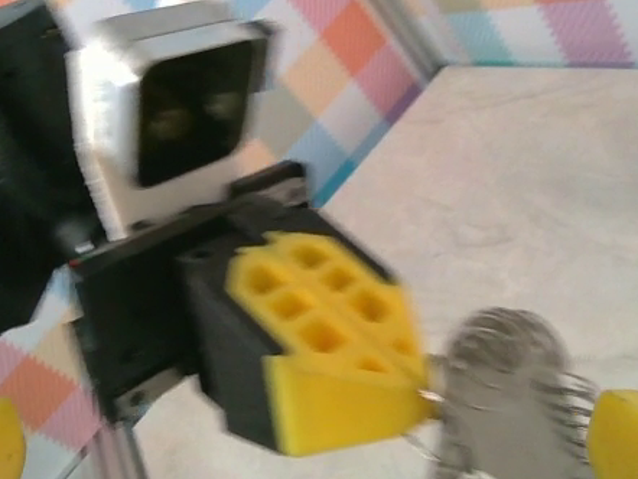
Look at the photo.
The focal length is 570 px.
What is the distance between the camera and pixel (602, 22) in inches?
24.3 inches.

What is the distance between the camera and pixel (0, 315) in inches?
9.5 inches.

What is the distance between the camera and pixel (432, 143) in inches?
30.0 inches.

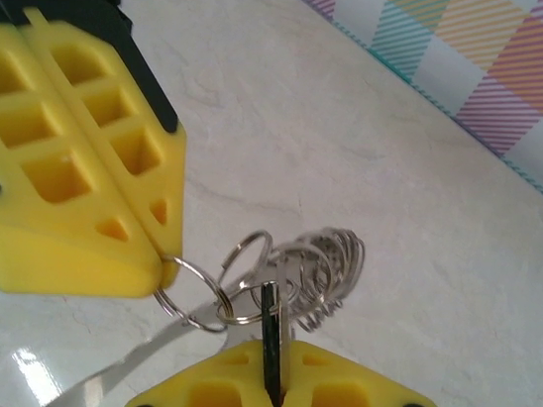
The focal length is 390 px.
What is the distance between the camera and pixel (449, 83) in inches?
21.8 inches.

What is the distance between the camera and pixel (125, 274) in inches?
3.2 inches.

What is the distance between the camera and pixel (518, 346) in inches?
17.2 inches.

